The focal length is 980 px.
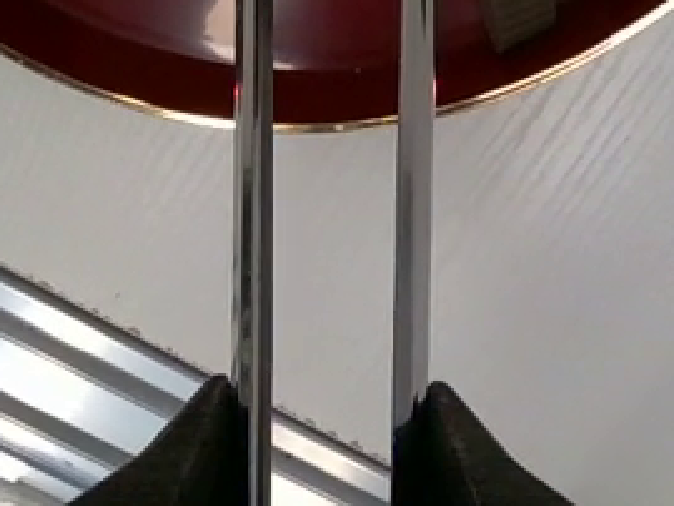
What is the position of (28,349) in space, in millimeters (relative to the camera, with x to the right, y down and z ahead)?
(-102, 32, 326)

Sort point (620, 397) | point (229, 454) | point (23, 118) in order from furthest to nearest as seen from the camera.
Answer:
1. point (620, 397)
2. point (23, 118)
3. point (229, 454)

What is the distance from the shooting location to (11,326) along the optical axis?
32.3 centimetres

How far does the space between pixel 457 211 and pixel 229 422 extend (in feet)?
0.62

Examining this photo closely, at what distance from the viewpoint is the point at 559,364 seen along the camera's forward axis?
32.1 cm

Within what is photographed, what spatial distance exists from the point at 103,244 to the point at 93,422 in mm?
68

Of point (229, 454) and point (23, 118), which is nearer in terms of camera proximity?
point (229, 454)

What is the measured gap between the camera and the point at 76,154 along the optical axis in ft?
0.97

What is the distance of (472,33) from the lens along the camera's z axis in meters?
0.27

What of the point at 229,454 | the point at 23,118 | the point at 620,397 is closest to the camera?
the point at 229,454

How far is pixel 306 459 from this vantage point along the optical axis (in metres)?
0.34

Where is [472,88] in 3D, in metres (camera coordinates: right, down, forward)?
(0.036, -0.043, 0.259)

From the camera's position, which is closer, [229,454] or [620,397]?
[229,454]

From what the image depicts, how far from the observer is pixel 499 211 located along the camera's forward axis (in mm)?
299

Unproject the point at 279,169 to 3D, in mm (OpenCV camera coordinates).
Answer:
(-17, -25, 296)

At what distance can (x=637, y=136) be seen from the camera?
28.8 centimetres

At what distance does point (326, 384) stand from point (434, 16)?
127 millimetres

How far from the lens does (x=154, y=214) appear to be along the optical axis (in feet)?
1.00

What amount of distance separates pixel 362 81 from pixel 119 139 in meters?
0.08

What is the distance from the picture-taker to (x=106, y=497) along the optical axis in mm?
94

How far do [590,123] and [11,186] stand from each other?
0.17 metres
